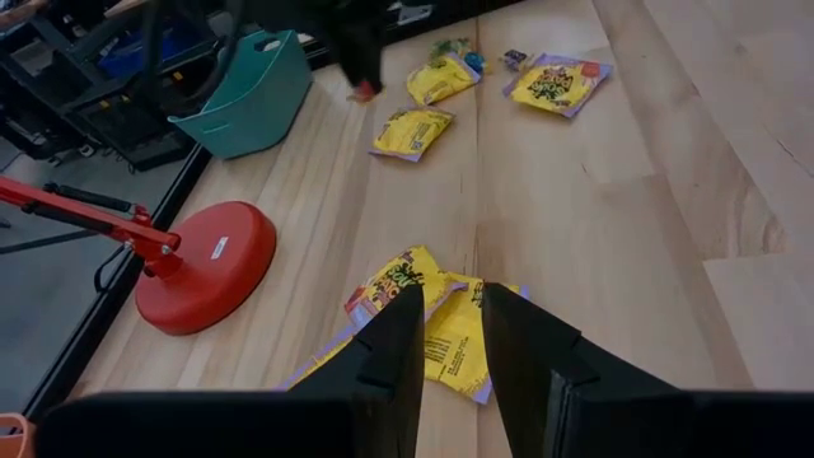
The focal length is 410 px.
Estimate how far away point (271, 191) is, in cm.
47.2
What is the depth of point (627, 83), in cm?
37.1
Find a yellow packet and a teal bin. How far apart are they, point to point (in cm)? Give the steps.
Yellow packet: at (445, 76), depth: about 47.5 cm
Teal bin: at (244, 120), depth: about 50.0 cm
Difference across the image: about 24.6 cm
Depth difference = 50.0 - 47.5 = 2.5 cm
Straight-line distance = sqrt(difference across the image^2 + depth difference^2) = sqrt(24.6^2 + 2.5^2) = 24.7 cm
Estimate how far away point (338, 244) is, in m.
0.375
